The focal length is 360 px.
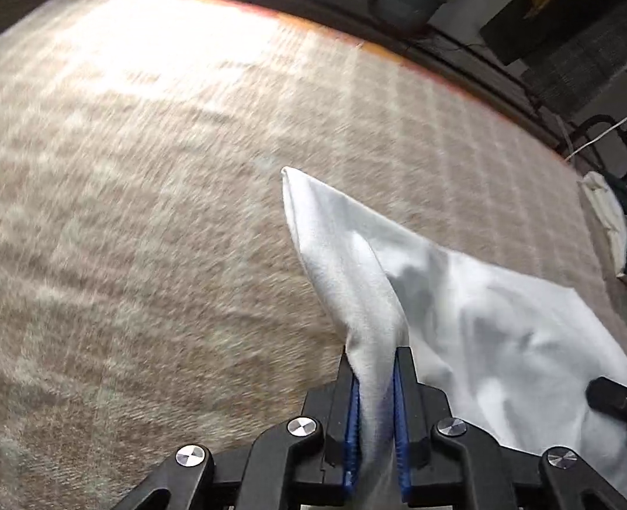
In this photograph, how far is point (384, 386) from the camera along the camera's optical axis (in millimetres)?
108

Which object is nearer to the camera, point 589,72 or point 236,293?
point 236,293

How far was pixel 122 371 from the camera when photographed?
14.3cm

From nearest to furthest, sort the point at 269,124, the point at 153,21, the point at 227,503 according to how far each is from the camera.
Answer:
the point at 227,503, the point at 269,124, the point at 153,21

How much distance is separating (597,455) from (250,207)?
0.850ft

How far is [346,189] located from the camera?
240 mm

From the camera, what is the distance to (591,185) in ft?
1.402

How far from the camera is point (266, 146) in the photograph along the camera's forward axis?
23.6 centimetres

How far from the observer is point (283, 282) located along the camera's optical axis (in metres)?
0.191

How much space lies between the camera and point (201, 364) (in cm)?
15.7

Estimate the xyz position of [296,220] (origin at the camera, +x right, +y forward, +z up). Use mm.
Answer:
(-7, 155, 15)

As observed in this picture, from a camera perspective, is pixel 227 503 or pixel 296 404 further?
pixel 296 404

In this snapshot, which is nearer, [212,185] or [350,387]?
[350,387]

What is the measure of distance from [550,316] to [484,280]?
54mm

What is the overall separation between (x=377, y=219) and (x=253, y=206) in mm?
74

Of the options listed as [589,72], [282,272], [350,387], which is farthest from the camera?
[589,72]

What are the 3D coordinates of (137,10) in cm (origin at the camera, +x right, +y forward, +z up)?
(-20.6, 29.1, 26.3)

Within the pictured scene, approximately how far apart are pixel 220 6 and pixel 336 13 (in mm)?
423

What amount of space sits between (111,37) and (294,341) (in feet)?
1.058

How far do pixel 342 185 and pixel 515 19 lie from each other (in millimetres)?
857

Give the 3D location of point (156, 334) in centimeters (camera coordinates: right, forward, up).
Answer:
(-7.6, 15.7, -3.7)

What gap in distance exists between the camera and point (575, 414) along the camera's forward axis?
15.2cm

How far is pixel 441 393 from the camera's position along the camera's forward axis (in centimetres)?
9.0
